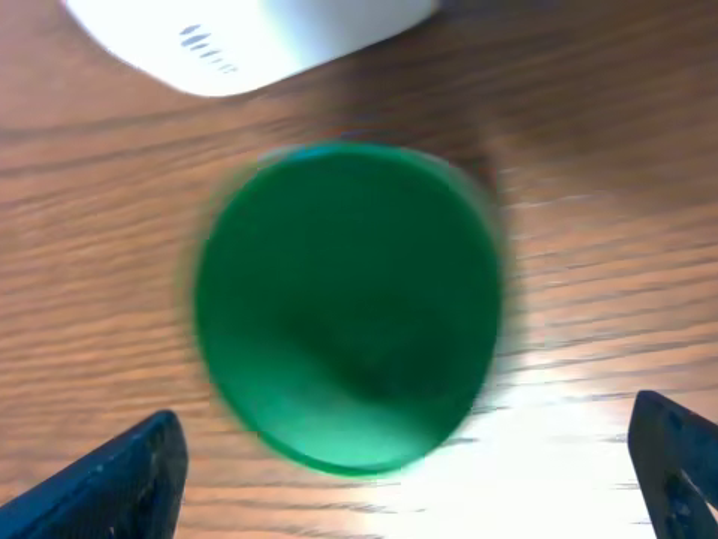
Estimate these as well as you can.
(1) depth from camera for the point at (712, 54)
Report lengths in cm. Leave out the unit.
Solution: 13.9
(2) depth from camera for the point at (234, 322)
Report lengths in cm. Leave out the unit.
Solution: 10.2
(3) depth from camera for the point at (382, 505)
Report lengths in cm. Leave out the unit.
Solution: 19.4
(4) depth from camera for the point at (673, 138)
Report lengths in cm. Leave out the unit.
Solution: 14.5
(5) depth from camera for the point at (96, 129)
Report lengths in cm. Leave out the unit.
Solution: 20.2
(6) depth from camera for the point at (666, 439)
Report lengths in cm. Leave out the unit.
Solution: 7.6
